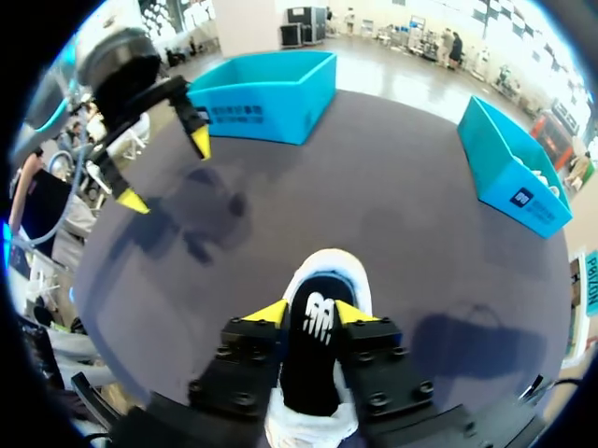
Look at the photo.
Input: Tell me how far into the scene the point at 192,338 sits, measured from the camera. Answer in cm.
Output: Looks like 22.3 cm.
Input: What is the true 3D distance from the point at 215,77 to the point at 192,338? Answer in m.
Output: Roughly 0.685 m.
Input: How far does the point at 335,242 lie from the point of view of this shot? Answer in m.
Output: The point at 335,242 sits about 0.288 m away.
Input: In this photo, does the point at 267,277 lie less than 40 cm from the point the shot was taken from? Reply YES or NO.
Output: YES
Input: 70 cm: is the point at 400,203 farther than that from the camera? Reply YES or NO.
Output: NO
